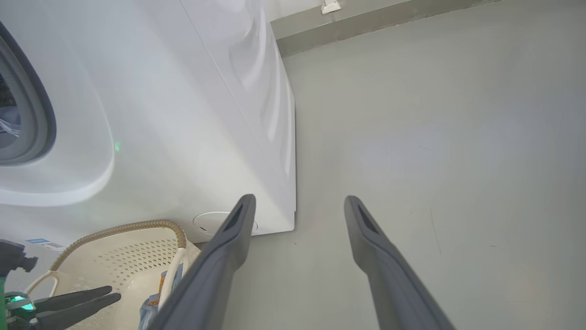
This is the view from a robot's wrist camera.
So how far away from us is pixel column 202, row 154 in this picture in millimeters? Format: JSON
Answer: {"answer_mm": 238}
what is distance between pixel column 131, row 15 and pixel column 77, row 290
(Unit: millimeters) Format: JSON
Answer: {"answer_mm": 475}
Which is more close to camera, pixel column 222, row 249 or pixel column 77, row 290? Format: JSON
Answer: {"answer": "pixel column 222, row 249"}
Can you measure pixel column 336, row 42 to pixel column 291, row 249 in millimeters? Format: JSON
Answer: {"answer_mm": 758}
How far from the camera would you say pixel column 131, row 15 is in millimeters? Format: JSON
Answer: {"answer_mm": 138}
